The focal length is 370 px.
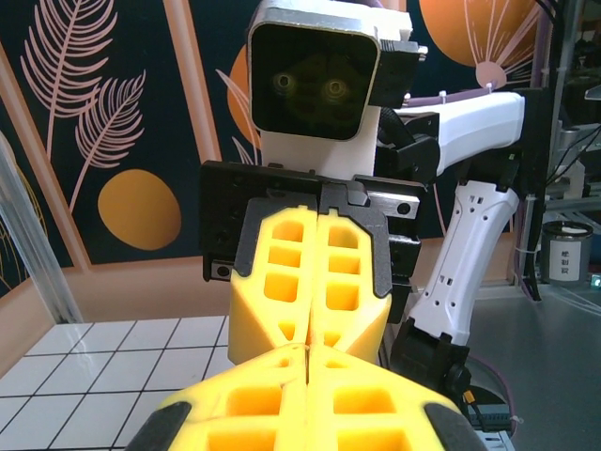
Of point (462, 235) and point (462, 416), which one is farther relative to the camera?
point (462, 235)

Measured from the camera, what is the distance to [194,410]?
2.46 inches

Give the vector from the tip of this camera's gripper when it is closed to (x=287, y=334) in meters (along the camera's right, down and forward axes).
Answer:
(-0.004, -0.004, 0.011)

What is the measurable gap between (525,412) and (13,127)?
997 mm

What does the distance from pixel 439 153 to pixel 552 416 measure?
1.421ft

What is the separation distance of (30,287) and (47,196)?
8.21 inches

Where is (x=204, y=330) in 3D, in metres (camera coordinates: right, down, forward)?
(-0.190, 0.207, 0.747)

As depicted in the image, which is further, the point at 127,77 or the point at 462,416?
the point at 127,77

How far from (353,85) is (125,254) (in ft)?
2.66

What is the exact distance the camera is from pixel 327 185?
0.493 feet

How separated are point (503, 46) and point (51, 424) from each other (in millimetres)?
947

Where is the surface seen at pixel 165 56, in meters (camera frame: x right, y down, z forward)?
(-0.233, -0.299, 0.646)

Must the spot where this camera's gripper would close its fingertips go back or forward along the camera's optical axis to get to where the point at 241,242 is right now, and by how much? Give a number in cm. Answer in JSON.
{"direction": "forward", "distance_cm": 2.9}

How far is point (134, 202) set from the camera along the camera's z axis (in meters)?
0.77

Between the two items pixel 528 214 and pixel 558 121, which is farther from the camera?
pixel 528 214

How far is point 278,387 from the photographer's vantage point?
70 millimetres

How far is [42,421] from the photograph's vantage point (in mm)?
584

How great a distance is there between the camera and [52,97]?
2.261 feet

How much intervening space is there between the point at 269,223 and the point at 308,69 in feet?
0.18

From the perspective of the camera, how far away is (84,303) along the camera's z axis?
88.5cm

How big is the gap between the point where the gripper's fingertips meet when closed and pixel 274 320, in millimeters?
15

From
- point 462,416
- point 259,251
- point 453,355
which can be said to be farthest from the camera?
point 453,355

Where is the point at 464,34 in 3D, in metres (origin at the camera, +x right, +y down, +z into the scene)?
(0.271, -0.316, 0.602)

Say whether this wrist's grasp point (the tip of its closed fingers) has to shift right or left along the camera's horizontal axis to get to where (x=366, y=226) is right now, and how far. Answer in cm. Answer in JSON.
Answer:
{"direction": "right", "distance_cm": 2.3}

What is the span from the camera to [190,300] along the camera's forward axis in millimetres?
855

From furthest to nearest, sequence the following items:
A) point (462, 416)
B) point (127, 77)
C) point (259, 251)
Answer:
point (127, 77)
point (259, 251)
point (462, 416)

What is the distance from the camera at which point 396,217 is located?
0.17 meters
